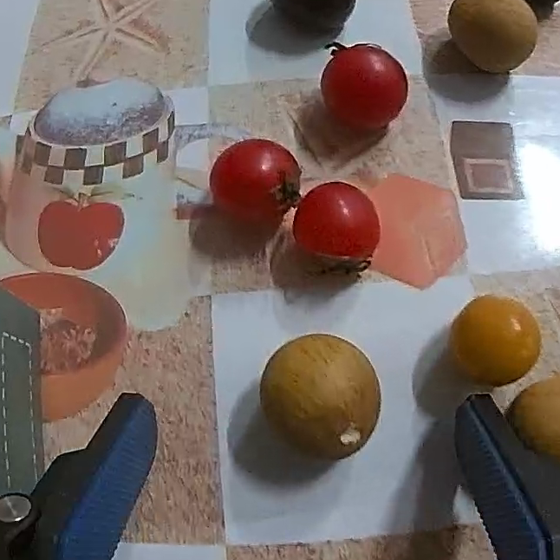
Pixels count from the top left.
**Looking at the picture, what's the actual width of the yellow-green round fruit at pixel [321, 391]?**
I'd say 2.6 centimeters.

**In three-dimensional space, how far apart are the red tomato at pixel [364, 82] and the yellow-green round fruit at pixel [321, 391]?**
Roughly 7.8 centimeters.

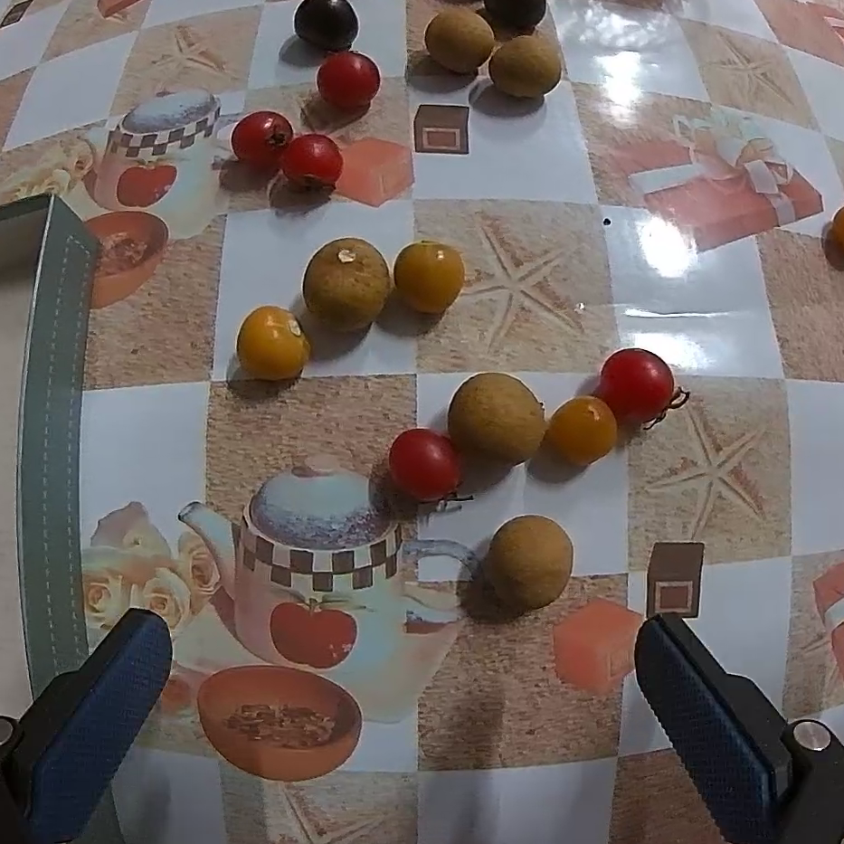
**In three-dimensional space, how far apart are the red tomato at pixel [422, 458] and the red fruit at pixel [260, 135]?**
Roughly 11.8 centimeters.

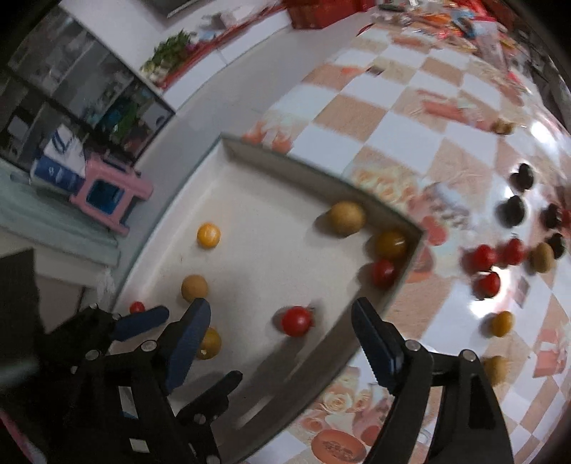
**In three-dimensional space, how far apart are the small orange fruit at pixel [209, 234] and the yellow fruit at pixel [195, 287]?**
Roughly 4.8 centimeters.

